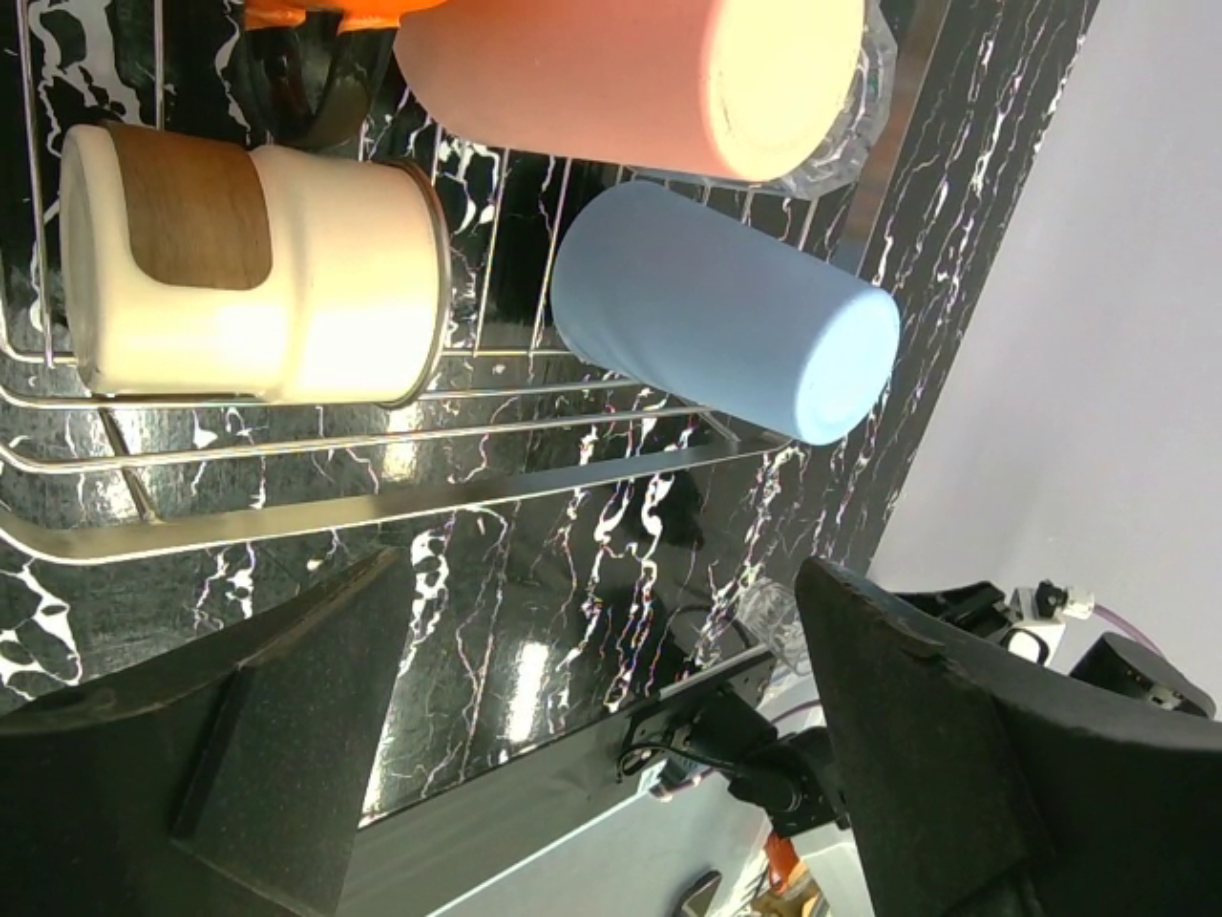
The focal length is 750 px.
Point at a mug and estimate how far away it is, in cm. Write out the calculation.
Location: (277, 276)
Edges: (247, 395), (259, 149)
Size in pixels = sqrt((259 - 247)**2 + (395 - 149)**2) = 246 px
Actual size ~ 6.4 cm
Depth = focal length * actual size / size in pixels = 750 * 6.4 / 246 = 19.5 cm
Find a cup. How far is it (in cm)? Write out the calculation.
Location: (676, 297)
Edges: (560, 245), (880, 389)
Size in pixels = sqrt((880 - 560)**2 + (389 - 245)**2) = 351 px
Actual size ~ 14.5 cm
Depth = focal length * actual size / size in pixels = 750 * 14.5 / 351 = 31.0 cm
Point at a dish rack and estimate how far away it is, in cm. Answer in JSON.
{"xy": [111, 478], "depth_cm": 26.7}
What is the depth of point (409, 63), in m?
0.242
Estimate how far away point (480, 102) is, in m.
0.229
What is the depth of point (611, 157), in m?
0.220
